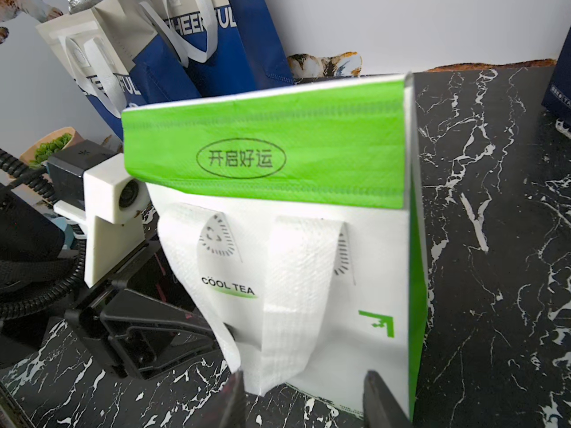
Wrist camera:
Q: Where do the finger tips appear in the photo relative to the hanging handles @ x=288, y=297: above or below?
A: Below.
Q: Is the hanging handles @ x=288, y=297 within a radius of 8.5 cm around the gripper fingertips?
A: Yes.
